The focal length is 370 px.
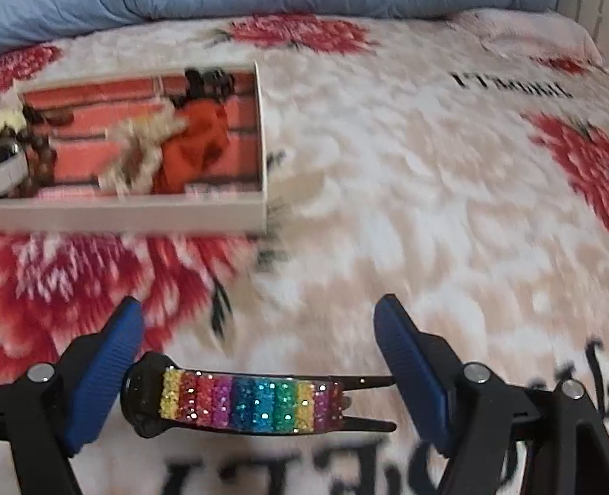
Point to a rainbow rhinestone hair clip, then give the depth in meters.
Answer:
[256,404], 0.095 meters

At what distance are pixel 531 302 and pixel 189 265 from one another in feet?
0.770

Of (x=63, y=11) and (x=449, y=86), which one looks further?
(x=63, y=11)

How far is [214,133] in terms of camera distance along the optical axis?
10.08 inches

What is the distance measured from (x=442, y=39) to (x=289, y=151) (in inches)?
21.05

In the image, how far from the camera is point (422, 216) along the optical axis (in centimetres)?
26.8

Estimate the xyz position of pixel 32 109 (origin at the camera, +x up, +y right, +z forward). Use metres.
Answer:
(0.152, -0.313, 0.320)

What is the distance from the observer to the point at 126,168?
0.261 meters

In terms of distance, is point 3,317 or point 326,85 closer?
point 3,317

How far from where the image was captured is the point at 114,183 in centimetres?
26.1

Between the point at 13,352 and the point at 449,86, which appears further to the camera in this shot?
the point at 449,86

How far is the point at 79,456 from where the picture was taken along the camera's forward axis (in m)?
0.140

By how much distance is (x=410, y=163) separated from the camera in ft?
1.020

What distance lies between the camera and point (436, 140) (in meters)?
0.342

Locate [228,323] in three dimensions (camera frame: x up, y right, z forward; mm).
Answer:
(-45, -43, 209)

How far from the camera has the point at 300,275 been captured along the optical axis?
0.763 feet

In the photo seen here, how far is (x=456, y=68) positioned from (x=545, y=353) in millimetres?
464

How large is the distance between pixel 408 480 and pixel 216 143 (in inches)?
9.86
